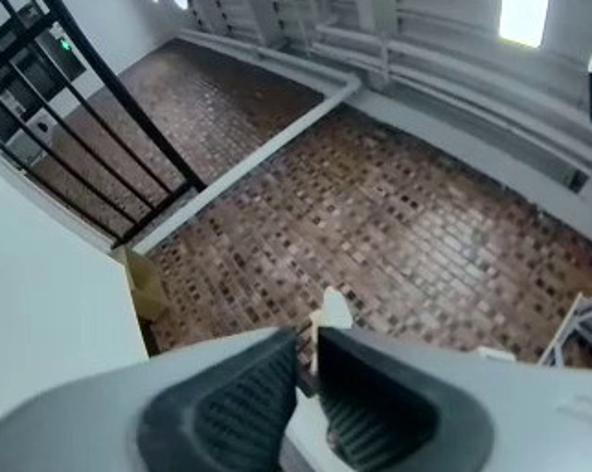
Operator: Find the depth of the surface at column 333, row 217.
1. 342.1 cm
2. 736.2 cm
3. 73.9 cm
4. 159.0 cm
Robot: 4
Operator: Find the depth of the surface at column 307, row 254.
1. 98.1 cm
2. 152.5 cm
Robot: 2
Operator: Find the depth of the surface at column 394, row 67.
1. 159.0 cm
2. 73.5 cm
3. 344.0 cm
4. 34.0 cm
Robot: 1
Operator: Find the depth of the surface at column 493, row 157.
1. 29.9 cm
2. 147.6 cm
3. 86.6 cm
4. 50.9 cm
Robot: 2
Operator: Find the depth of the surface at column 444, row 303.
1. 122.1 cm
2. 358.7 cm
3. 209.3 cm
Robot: 1
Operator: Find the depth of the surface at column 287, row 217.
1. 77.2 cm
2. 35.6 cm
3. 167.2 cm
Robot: 3
